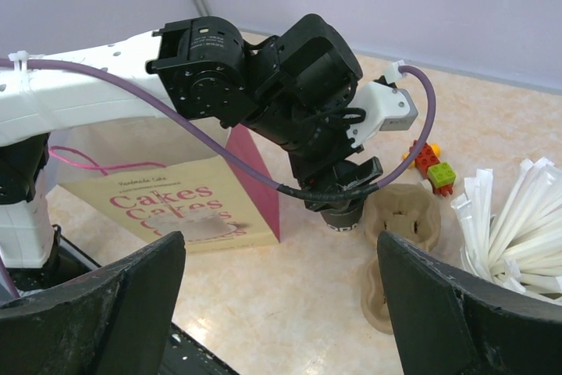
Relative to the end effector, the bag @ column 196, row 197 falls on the left.
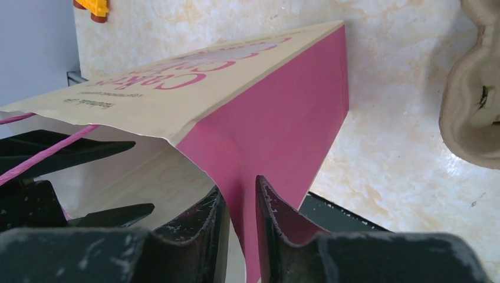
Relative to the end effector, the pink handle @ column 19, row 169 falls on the left.
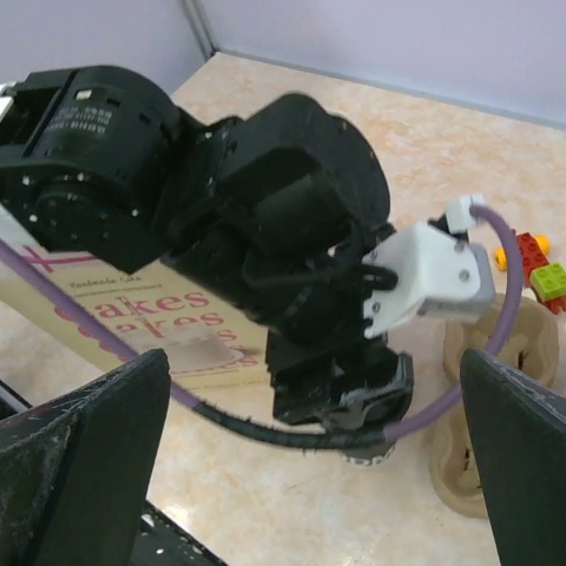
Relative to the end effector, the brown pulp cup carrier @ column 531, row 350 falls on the right.
